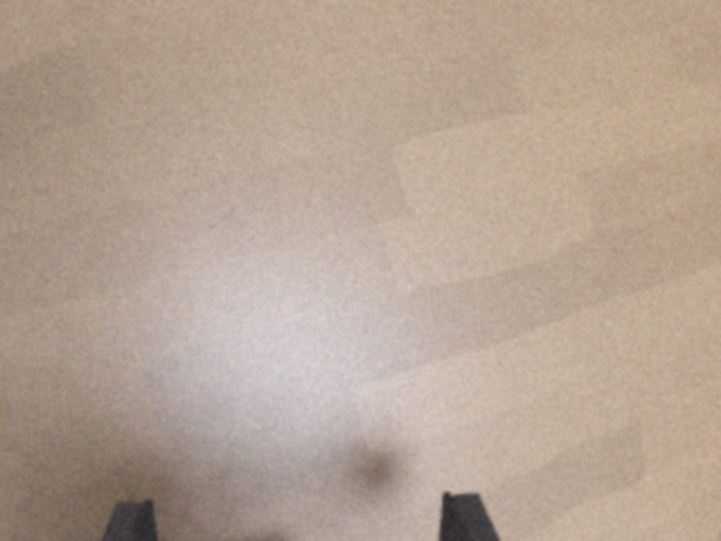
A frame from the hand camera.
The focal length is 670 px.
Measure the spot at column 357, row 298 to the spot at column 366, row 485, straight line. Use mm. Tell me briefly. Just about 51 mm.
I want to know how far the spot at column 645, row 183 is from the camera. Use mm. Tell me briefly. Maybe 203 mm.
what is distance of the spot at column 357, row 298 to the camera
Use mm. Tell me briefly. 174 mm from the camera.
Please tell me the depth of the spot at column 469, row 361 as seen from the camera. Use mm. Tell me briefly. Looks like 184 mm.
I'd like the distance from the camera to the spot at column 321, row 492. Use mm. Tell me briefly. 171 mm, roughly.
